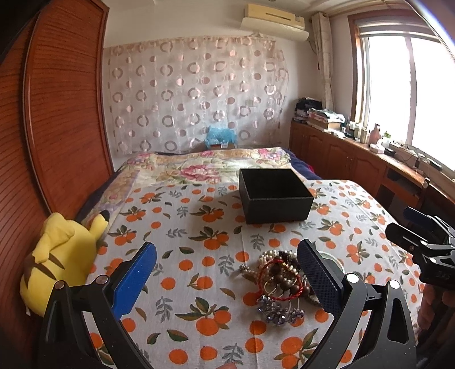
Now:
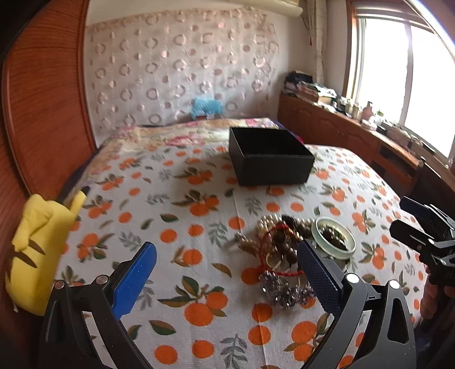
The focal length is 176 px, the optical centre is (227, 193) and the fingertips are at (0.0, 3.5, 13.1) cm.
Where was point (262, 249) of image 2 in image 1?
[261, 278]
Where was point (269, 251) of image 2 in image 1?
[267, 280]
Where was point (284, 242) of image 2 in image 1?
[279, 273]
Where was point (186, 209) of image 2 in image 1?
[201, 243]
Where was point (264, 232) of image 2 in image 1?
[263, 265]
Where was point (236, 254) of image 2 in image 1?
[240, 282]
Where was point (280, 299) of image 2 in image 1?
[273, 318]
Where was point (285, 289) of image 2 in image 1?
[277, 311]
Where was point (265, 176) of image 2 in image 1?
[269, 215]
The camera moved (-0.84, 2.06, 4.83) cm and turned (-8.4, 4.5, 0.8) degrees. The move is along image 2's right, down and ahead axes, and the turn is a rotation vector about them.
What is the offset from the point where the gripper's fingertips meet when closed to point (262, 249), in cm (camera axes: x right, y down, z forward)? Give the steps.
Same point in image 1: (261, 278)
Lens distortion: too large to triangulate
Depth ≈ 18.2 cm
Right of the camera ≈ 3.9 cm
Down from the camera ≈ 6.2 cm
From the fingertips = (right, down, depth) − fingertips = (3.9, 6.2, 18.2) − (0.0, 3.5, 13.1) = (3.9, 2.7, 5.1) cm
Between the fingers? no
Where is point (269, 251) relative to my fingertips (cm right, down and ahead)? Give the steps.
Same point in image 1: (267, 280)
Lens distortion: too large to triangulate
Depth ≈ 18.1 cm
Right of the camera ≈ 4.7 cm
Down from the camera ≈ 6.4 cm
From the fingertips = (right, down, depth) − fingertips = (4.7, 6.4, 18.1) − (0.0, 3.5, 13.1) = (4.7, 2.9, 5.0) cm
Between the fingers? no
